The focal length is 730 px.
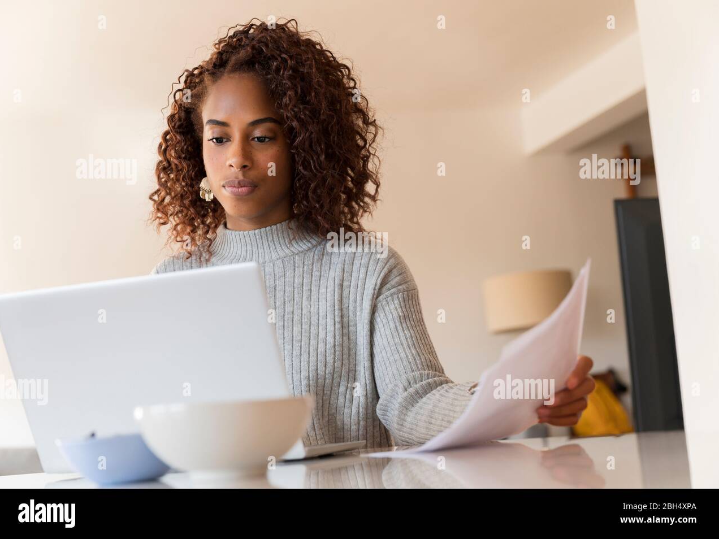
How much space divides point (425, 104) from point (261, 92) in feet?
11.0

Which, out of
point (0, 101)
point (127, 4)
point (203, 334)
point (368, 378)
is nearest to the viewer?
point (203, 334)

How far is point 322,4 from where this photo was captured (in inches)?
132

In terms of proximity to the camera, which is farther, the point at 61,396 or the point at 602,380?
the point at 602,380

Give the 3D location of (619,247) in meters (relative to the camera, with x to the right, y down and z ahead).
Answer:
(0.97, -0.08, 2.72)

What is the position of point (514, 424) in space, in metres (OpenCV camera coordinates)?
(0.18, 0.18, 0.85)

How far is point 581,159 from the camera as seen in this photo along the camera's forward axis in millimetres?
4919

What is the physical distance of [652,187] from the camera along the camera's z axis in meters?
5.04

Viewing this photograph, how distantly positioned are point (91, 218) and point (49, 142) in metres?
0.52

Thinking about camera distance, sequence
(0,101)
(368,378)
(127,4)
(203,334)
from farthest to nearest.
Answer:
(0,101), (127,4), (368,378), (203,334)

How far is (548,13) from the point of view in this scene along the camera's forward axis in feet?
11.5

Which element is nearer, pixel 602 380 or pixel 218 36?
pixel 218 36

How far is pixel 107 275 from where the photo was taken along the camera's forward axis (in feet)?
14.0

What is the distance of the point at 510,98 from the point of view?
4.65 m

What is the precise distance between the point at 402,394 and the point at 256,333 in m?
0.49

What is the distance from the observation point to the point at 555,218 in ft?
15.9

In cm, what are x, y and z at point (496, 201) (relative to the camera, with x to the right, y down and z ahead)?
(90, -44, 480)

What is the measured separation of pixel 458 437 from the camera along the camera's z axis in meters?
0.84

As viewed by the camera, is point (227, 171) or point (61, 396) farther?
point (227, 171)

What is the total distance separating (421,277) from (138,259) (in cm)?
176

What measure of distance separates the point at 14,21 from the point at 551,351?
3515mm

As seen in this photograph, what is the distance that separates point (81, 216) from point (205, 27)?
1.43 m
